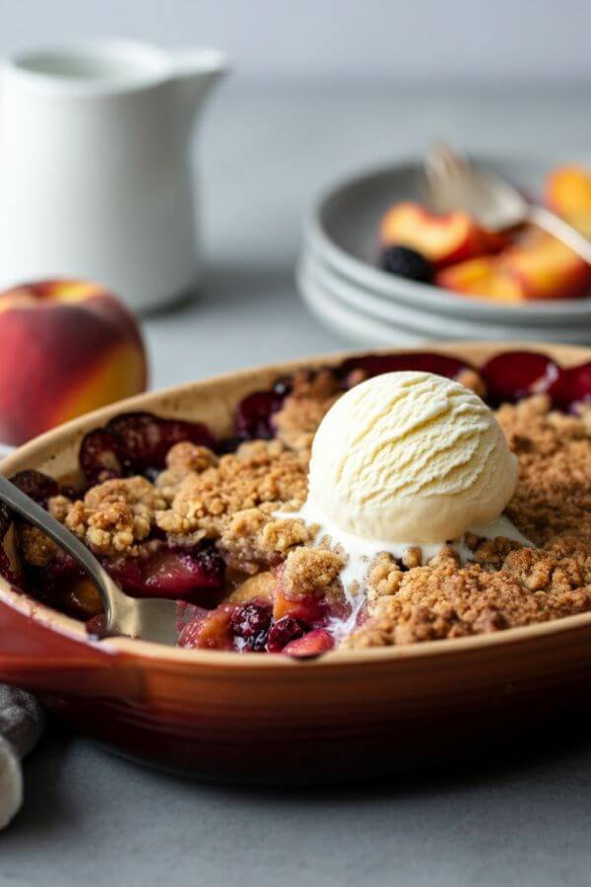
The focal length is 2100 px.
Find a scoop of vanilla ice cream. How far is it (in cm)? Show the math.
Position in the image: (411, 459)
Edges: (312, 459), (515, 461)
Size in pixels = sqrt((515 - 312)^2 + (461 - 459)^2) = 203 px
True size: about 6.2 cm
Distance from the camera = focal length * true size / size in pixels = 2100 * 6.2 / 203 = 64.1 cm
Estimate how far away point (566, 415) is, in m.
0.73
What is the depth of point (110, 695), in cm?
57.7
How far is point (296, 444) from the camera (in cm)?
70.4
